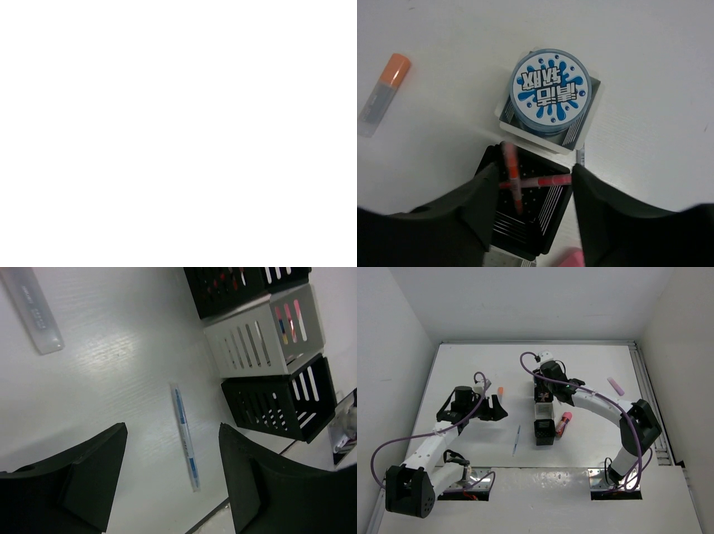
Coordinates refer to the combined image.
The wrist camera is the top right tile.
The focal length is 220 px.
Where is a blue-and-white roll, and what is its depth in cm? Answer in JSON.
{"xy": [549, 92], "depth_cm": 16.9}
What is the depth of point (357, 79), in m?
0.295
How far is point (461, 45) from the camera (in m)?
0.311
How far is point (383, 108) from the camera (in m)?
0.287
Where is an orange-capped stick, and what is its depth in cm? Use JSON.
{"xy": [382, 94], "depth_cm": 28.4}
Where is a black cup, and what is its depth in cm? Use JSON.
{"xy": [525, 217], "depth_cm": 28.7}
